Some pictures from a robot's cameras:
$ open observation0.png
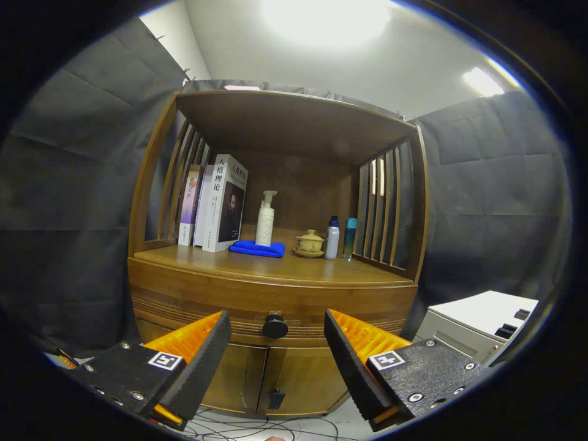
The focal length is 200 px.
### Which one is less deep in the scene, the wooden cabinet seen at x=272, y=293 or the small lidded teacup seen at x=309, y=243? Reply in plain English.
The wooden cabinet is closer to the camera.

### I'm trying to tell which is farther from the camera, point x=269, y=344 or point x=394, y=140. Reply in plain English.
My answer is point x=394, y=140.

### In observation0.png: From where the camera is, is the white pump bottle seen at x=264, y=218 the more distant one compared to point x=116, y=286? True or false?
False

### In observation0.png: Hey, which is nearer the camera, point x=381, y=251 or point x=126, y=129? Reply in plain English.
Point x=381, y=251 is closer.

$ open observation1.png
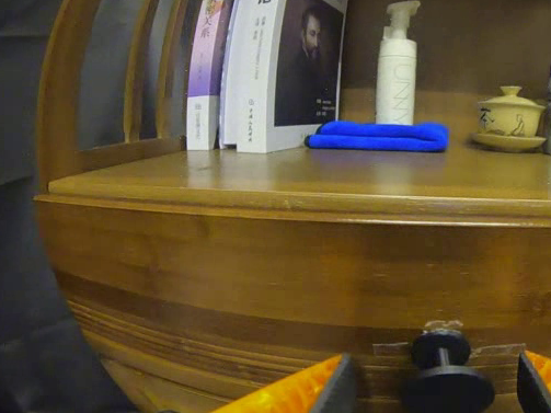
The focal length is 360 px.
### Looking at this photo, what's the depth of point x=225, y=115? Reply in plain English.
Roughly 34.9 centimeters.

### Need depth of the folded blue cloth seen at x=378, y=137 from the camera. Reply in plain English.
Somewhere near 31.3 centimeters.

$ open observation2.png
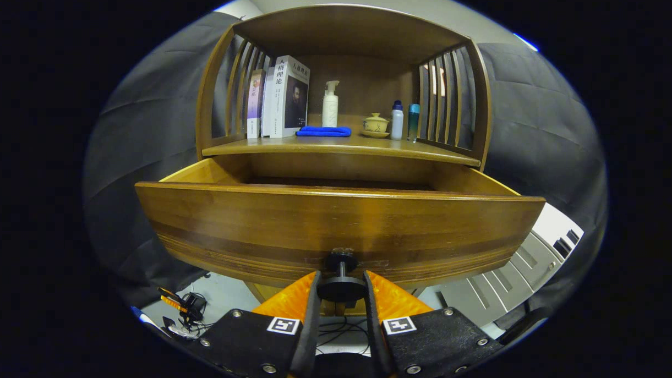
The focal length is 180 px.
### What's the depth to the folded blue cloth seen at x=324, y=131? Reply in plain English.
Maybe 42.8 centimeters.

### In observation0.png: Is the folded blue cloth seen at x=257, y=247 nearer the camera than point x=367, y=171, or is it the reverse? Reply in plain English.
The closer one is the folded blue cloth seen at x=257, y=247.

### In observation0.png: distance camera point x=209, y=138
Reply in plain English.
52.7 centimeters, roughly.

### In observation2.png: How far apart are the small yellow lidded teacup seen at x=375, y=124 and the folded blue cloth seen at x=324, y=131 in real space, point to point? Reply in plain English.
My estimate is 13.8 centimeters.

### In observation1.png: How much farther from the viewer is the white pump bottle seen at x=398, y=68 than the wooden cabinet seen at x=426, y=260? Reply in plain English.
I'd say 21.0 centimeters.

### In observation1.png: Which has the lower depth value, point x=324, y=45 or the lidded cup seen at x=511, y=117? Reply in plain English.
The lidded cup seen at x=511, y=117 is the nearer one.

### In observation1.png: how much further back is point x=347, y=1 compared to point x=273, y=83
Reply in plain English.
Looks like 9.1 centimeters.

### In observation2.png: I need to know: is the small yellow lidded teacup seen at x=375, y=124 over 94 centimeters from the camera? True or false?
False

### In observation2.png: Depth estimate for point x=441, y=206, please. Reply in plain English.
The depth is 12.0 centimeters.

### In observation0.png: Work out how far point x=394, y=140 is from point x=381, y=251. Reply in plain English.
It comes to 32.7 centimeters.

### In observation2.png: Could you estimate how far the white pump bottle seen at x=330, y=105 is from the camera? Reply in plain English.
Depth: 44.4 centimeters.

